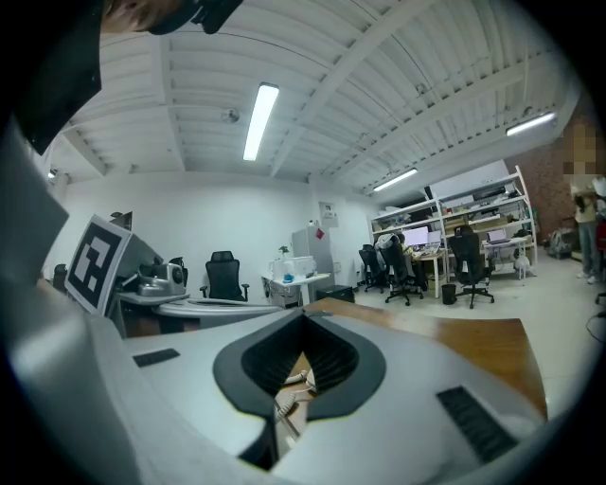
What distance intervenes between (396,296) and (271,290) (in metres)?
2.303

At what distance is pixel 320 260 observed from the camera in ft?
7.753

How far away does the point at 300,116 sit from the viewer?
153.9 centimetres

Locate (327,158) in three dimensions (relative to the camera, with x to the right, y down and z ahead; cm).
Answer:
(46.6, -164.3, 262.5)

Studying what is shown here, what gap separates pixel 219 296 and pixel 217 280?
221mm

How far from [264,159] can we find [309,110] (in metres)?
1.318

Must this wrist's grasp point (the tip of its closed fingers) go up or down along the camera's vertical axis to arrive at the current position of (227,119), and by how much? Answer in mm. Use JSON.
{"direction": "up", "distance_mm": 1309}

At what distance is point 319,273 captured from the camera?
2.320m

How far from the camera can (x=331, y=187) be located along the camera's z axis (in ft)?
10.920

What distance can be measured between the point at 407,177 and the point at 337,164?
2115mm

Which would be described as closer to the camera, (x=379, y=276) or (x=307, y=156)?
(x=307, y=156)

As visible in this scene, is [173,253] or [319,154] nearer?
[173,253]

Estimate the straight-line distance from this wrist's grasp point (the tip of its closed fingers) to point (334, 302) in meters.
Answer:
0.813

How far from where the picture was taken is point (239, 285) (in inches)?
78.85

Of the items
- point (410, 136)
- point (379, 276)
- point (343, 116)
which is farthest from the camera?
point (379, 276)

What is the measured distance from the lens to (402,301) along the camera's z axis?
2.021 meters

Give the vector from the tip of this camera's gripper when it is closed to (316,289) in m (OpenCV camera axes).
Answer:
(0.211, 0.737, 2.099)

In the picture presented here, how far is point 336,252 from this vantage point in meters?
3.065

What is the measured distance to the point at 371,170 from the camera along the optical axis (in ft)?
10.381

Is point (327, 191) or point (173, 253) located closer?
point (173, 253)

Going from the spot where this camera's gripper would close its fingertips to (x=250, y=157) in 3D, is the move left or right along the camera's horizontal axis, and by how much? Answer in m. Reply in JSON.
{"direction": "left", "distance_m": 0.749}

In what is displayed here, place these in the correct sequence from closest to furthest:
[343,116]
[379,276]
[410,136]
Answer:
[343,116], [410,136], [379,276]

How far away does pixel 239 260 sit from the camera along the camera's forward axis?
211.9cm

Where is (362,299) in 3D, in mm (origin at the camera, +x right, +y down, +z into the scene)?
(1128, 1158, 2533)

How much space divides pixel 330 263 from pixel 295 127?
7.298 feet

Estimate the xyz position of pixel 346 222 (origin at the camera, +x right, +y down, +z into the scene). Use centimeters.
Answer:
(103.4, -44.3, 340.4)

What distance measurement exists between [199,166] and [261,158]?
3.914 feet
